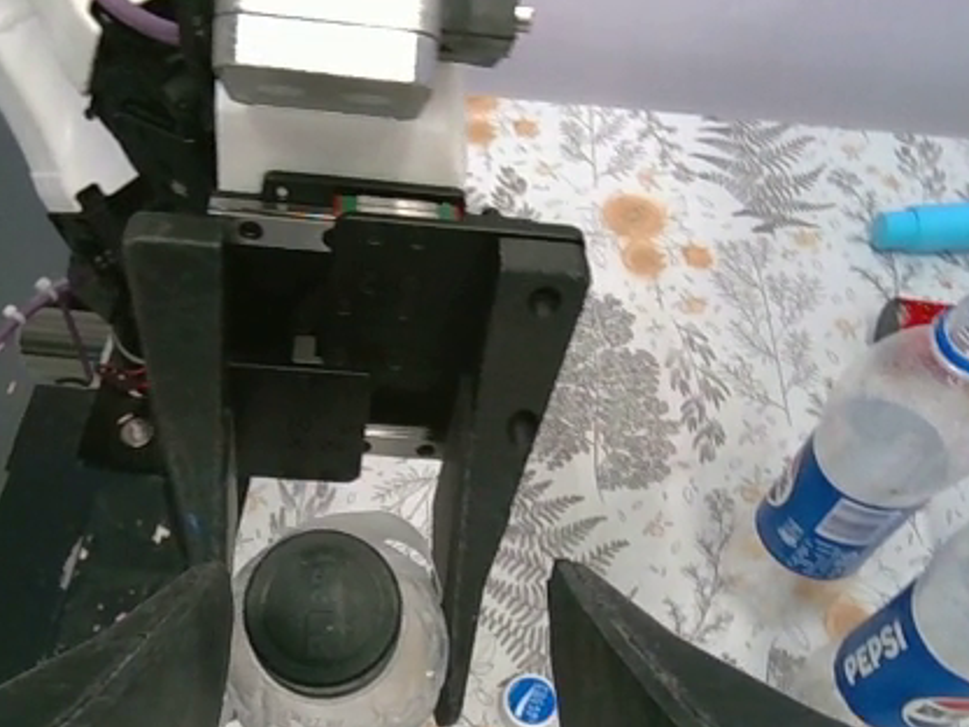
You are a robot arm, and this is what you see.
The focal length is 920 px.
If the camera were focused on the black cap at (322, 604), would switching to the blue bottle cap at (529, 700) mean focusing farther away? Yes.
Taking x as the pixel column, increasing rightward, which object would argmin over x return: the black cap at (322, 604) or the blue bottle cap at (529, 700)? The black cap.
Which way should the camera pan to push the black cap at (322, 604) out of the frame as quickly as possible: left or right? Right.
